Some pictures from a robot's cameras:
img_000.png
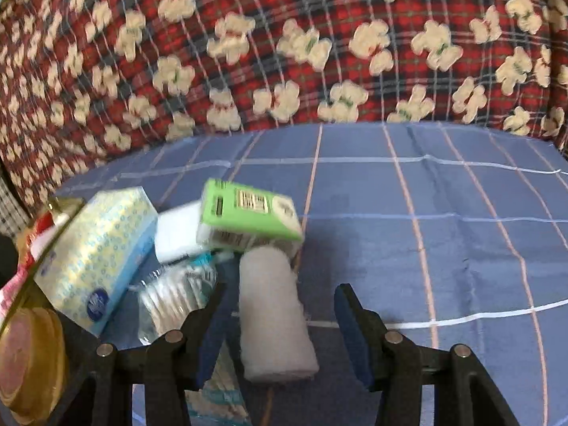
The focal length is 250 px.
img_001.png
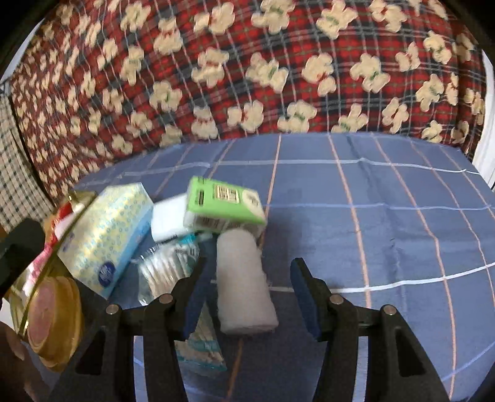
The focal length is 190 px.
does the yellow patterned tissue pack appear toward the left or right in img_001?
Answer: left
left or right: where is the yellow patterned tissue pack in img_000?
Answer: left
